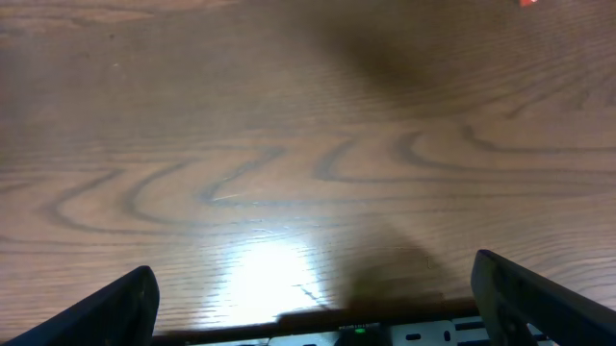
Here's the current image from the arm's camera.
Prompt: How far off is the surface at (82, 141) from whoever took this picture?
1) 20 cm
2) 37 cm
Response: 2

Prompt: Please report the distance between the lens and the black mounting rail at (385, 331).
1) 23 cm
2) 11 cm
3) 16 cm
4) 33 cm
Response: 4

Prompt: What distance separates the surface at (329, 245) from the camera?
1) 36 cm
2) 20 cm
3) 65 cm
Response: 1

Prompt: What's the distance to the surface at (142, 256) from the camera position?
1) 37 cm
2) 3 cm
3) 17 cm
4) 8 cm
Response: 1

